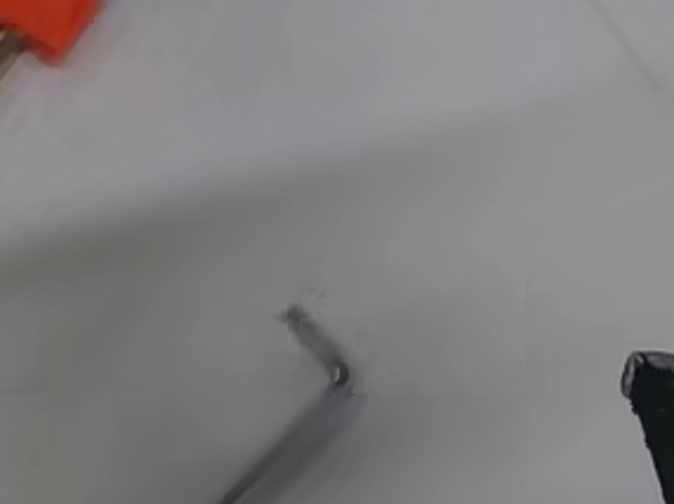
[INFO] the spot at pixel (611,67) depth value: 37.0 centimeters.
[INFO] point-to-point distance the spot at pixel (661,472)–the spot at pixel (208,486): 12.7 centimeters.
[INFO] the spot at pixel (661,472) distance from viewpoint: 10.0 centimeters.
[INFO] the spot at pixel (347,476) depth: 22.2 centimeters.
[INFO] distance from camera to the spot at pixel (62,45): 25.7 centimeters.
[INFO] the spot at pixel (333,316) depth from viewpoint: 25.0 centimeters.
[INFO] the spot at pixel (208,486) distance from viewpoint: 20.7 centimeters.
